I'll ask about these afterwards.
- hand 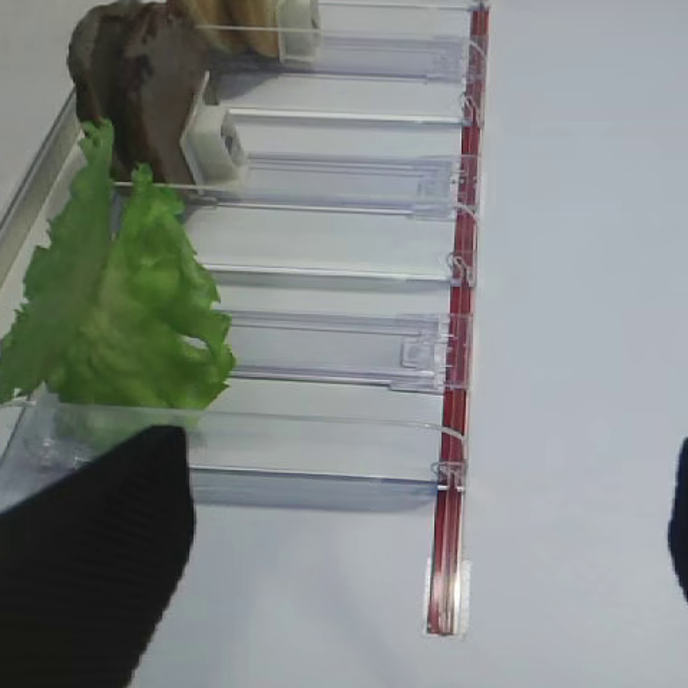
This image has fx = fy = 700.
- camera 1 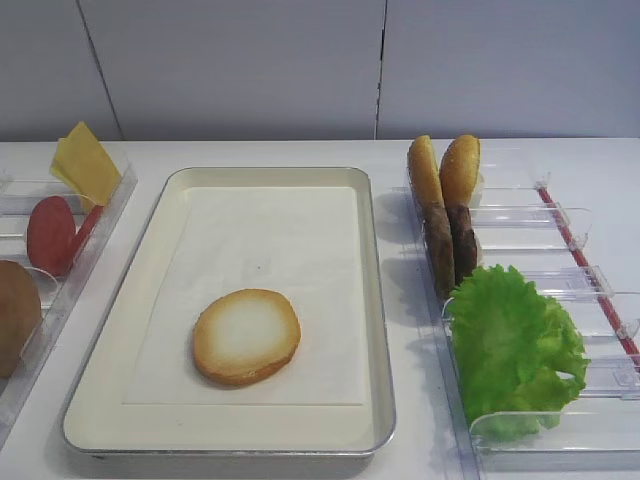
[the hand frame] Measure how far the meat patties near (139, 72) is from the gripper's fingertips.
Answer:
Around 25.9 centimeters.
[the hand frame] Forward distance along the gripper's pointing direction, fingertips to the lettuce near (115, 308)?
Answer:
Around 14.8 centimeters.
